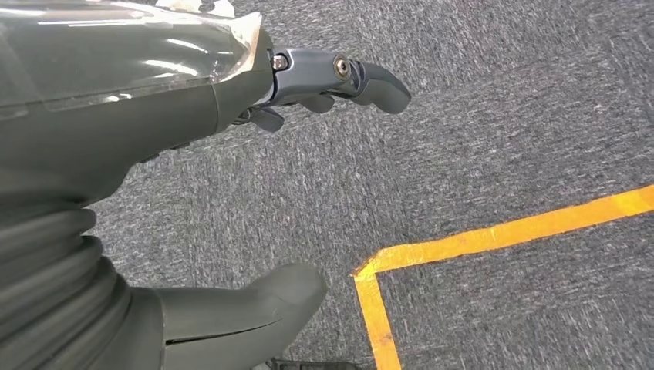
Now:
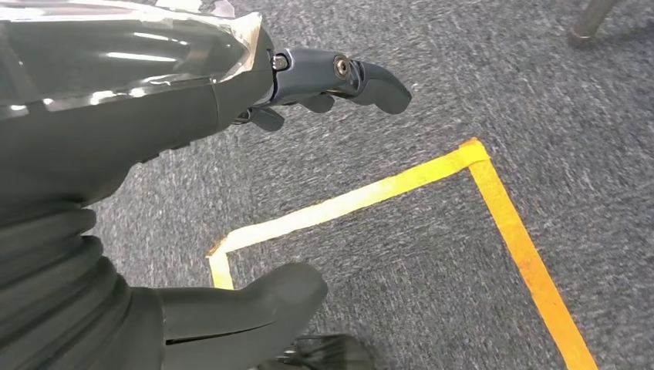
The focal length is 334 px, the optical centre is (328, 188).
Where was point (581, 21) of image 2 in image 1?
hidden
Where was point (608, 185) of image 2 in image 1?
hidden
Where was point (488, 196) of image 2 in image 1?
hidden
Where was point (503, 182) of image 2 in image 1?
hidden
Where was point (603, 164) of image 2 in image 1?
hidden
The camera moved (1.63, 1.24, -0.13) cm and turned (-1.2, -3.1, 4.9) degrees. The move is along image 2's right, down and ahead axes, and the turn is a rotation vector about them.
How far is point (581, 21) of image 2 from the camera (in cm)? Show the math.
In image 1: hidden, so can't triangulate
Depth ≈ 56.9 cm
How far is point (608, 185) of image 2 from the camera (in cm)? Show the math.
In image 1: hidden, so can't triangulate
Depth ≈ 50.7 cm
